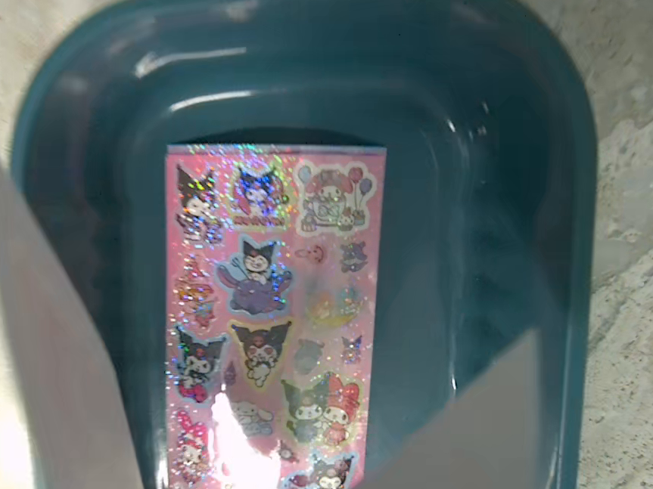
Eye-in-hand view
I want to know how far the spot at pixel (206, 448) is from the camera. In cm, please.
Looks like 21.6cm.

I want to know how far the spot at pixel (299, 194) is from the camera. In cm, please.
Looks like 20.5cm.

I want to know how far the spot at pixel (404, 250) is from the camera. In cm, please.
Looks like 21.1cm.

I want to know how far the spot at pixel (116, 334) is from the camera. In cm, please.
Looks like 20.3cm.

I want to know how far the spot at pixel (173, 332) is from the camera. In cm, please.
Looks like 21.0cm.

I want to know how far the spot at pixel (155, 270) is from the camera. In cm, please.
Looks like 20.7cm.

